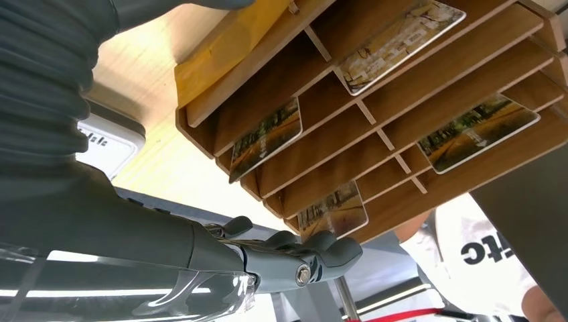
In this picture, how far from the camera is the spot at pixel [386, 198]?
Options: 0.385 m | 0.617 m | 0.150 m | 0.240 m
0.240 m
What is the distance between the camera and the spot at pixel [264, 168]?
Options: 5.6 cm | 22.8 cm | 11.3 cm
22.8 cm
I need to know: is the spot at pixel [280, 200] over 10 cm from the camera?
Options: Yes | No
Yes
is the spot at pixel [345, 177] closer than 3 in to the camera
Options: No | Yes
No
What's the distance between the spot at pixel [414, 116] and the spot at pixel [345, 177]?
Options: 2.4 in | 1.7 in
2.4 in
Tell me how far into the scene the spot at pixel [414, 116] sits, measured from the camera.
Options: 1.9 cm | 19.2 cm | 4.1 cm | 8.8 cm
19.2 cm
